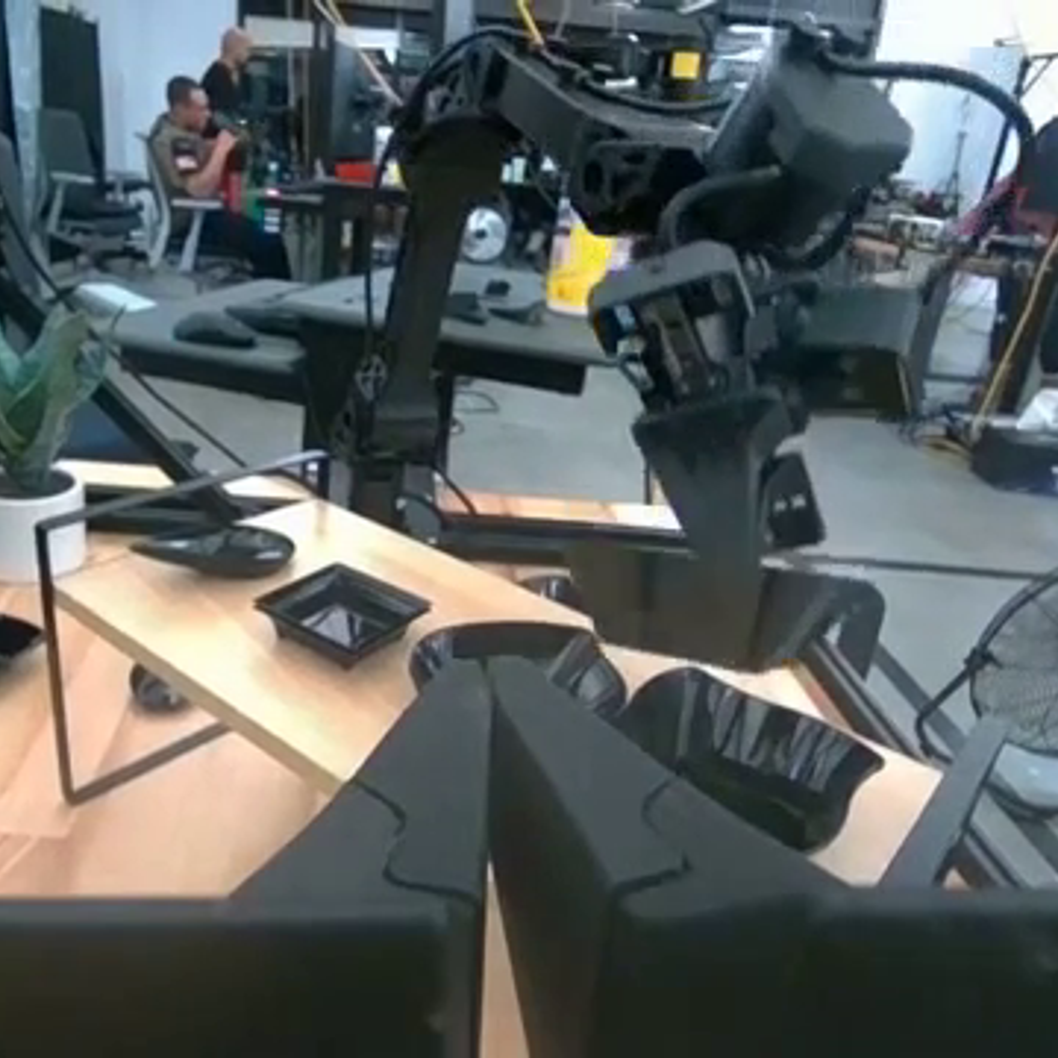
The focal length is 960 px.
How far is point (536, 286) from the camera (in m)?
1.421
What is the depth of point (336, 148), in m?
3.511
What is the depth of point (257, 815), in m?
0.558
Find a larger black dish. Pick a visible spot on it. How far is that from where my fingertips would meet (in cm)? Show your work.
Where the fingertips would meet: at (489, 699), depth ≈ 10.9 cm
Larger black dish: at (762, 753), depth ≈ 36.7 cm
Forward = object depth − fingertip depth = 36.7 − 10.9 = 25.8 cm
Right of the fingertips ≈ 13.1 cm
Down from the fingertips ≈ 6.5 cm
Straight-line distance = √(forward² + right² + down²) = √(25.8² + 13.1² + 6.5²) = 29.7 cm
